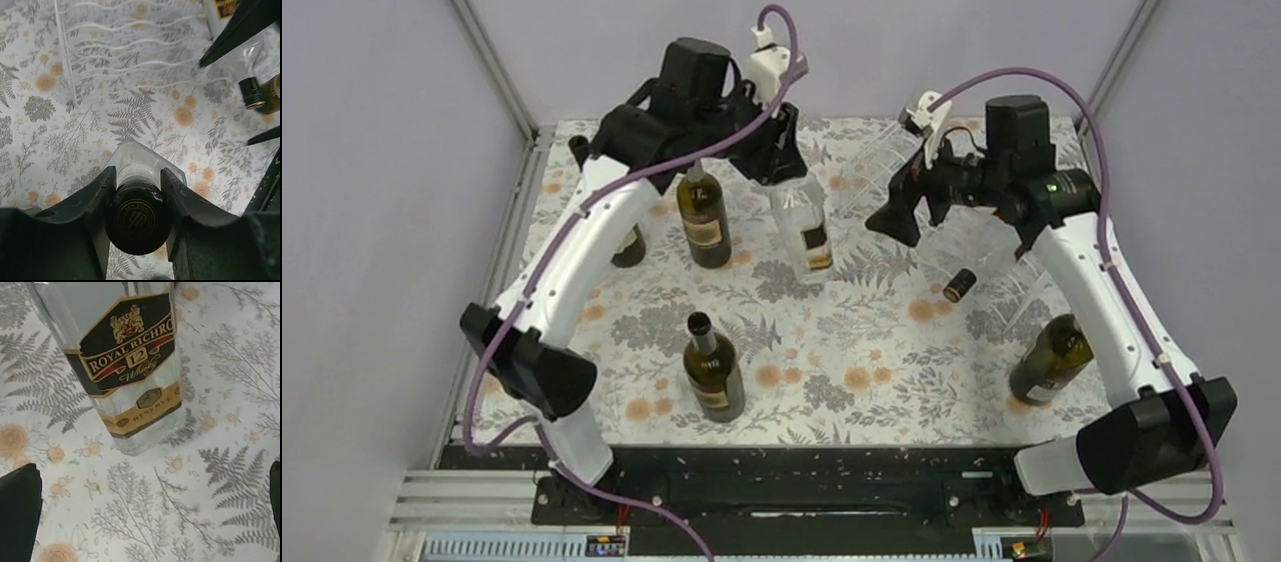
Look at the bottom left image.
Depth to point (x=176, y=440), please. About 447 mm from the camera.
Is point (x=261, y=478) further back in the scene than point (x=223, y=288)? No
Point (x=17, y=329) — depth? Point (x=17, y=329) sits about 508 mm away.
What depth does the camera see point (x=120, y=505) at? Looks like 435 mm.
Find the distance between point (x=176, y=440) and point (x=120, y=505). Just about 94 mm.
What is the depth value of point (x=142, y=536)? Around 424 mm.
